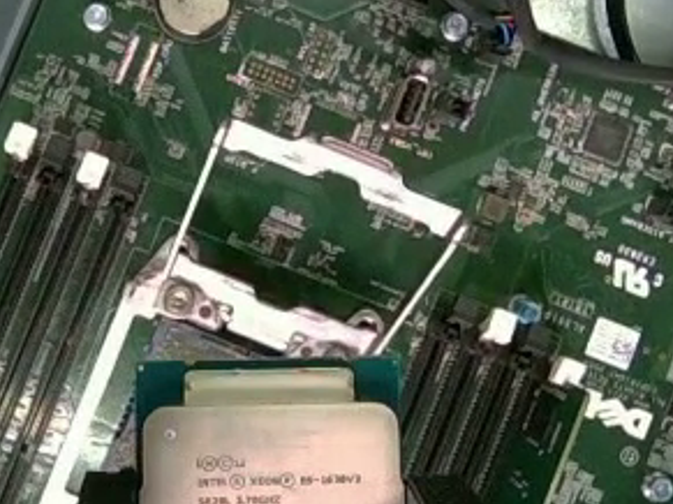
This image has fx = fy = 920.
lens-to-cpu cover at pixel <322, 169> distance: 25.8 cm
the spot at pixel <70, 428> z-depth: 25.2 cm
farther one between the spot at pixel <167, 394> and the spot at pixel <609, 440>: the spot at pixel <609, 440>
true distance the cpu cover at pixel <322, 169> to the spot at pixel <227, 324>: 5.0 cm
